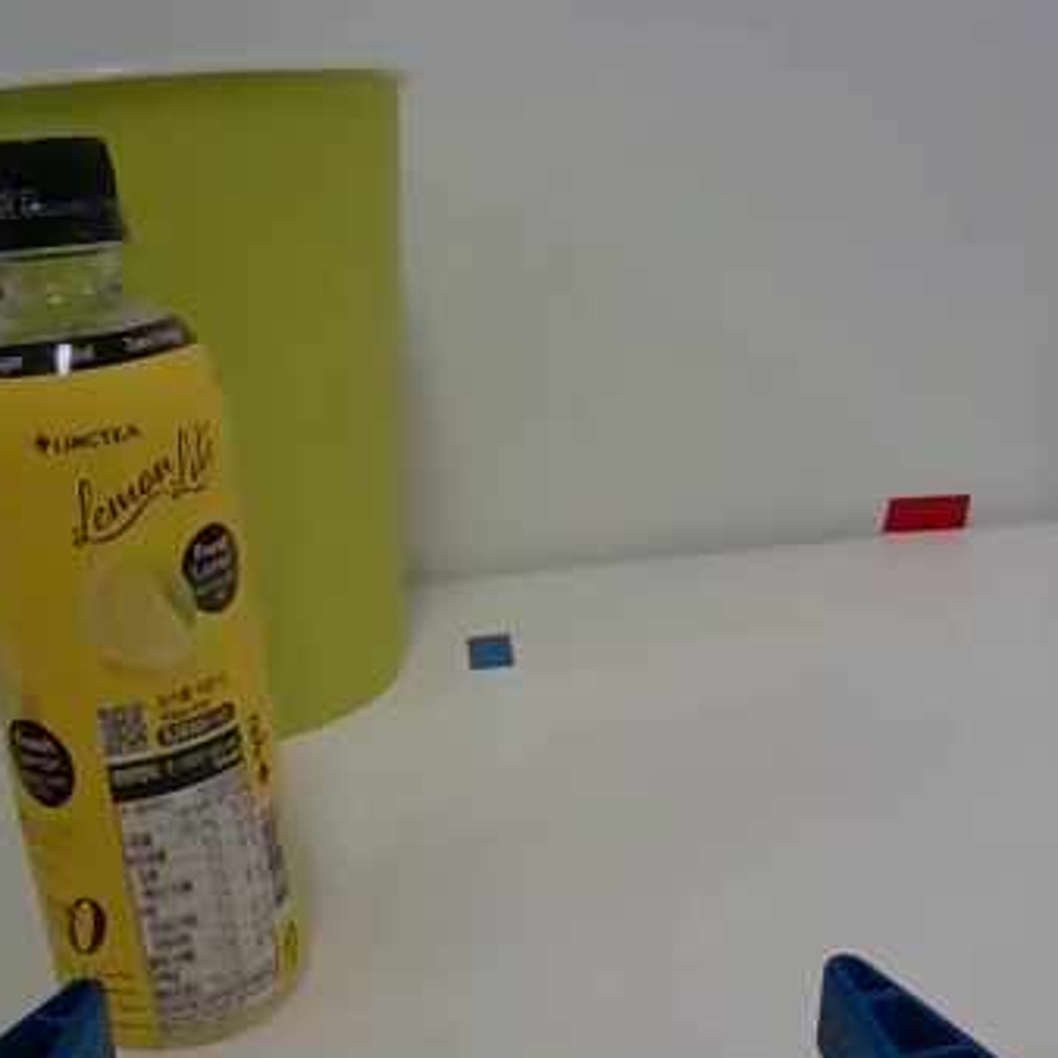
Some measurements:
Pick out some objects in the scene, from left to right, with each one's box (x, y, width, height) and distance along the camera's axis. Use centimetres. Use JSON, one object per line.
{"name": "blue tape square", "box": [466, 632, 50, 41], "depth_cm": 53.1}
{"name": "red tape piece", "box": [883, 495, 87, 40], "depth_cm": 64.5}

